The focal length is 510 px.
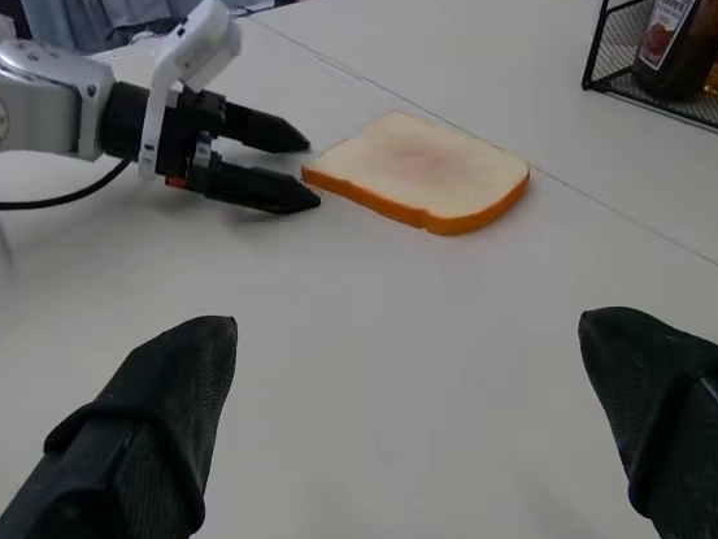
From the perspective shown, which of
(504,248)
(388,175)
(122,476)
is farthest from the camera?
(388,175)

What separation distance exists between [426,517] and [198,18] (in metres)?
0.294

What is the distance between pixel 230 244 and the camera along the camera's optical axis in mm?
317

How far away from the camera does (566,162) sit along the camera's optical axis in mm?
381

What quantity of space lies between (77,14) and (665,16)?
1.164 meters

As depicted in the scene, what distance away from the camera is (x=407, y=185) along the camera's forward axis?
35.7cm

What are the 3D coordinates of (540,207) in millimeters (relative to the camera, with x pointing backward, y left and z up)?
(-340, -120, 41)

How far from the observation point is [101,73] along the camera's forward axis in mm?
317

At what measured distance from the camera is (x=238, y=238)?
0.321 m

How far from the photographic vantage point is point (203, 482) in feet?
0.255

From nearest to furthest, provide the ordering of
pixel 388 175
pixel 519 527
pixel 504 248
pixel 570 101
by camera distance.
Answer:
1. pixel 519 527
2. pixel 504 248
3. pixel 388 175
4. pixel 570 101

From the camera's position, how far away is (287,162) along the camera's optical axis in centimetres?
39.4

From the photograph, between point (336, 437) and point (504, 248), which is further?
point (504, 248)

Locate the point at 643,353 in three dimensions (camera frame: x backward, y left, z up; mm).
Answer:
(-79, -44, -13)

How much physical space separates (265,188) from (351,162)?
7.8cm

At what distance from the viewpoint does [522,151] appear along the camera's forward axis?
15.54 inches

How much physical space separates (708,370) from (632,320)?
0.86 inches

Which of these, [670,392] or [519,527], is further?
[519,527]

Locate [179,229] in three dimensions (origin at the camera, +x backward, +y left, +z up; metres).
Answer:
(-0.328, 0.115, 0.026)

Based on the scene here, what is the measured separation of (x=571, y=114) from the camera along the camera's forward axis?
0.438 metres

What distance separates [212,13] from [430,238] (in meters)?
0.185

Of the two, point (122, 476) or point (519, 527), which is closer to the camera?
point (122, 476)

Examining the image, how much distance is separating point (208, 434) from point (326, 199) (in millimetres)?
278
